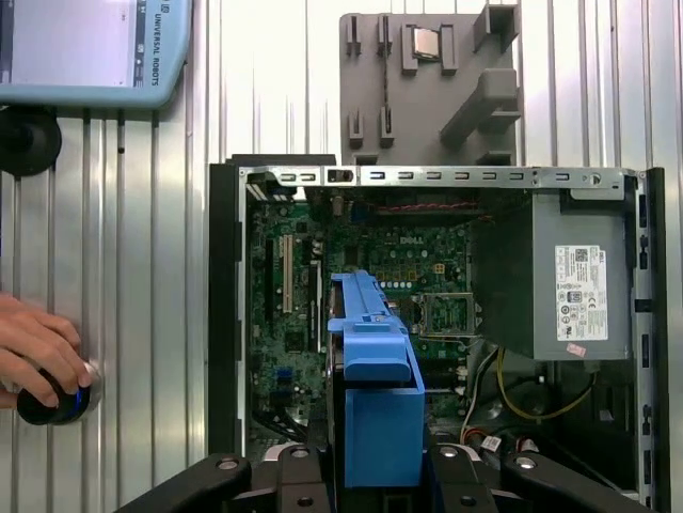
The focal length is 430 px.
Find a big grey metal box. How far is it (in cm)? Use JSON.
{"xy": [553, 282], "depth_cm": 34.4}
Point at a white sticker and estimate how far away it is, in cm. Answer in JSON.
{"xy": [580, 264], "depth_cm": 34.5}
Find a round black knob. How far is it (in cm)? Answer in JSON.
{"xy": [34, 412], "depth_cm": 43.4}
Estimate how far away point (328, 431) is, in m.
0.13
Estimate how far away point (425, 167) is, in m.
0.33
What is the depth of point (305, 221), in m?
0.48
